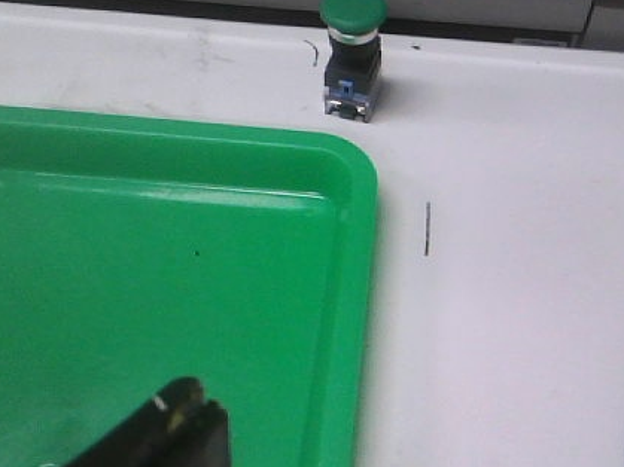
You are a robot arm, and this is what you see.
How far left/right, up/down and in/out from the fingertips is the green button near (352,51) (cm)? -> Approximately 3.9 centimeters left, 1.6 centimeters up and 33.5 centimeters forward.
